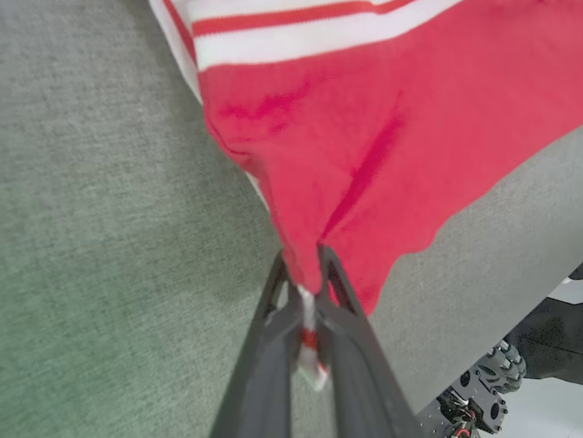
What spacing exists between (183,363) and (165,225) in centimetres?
5.0

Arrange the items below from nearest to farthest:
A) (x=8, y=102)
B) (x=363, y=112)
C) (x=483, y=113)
(x=8, y=102) → (x=363, y=112) → (x=483, y=113)

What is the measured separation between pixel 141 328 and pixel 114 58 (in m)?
0.089

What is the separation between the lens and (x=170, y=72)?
0.432 feet

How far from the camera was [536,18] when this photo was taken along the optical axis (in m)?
0.230

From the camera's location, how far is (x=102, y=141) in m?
0.122

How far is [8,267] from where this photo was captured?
0.111 metres

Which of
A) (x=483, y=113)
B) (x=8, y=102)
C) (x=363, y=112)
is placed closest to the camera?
(x=8, y=102)

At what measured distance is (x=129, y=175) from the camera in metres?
0.126

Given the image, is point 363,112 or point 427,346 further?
point 427,346

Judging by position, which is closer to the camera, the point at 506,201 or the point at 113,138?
the point at 113,138

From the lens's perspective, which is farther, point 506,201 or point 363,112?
point 506,201

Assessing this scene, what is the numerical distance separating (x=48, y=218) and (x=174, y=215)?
0.036 meters

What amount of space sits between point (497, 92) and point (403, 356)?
0.160m

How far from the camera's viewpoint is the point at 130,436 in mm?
134

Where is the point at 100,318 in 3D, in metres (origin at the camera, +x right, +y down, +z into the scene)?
(-0.060, 0.031, 0.124)

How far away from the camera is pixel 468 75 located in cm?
19.7

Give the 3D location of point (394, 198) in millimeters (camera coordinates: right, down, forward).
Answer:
(45, -9, 165)

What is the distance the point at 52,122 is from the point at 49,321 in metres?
0.059

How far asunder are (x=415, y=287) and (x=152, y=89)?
16.1 cm

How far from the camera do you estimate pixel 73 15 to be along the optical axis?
0.387ft

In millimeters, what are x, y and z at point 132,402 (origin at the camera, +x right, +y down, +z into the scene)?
(-53, 61, 133)

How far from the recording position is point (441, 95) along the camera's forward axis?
0.184 meters
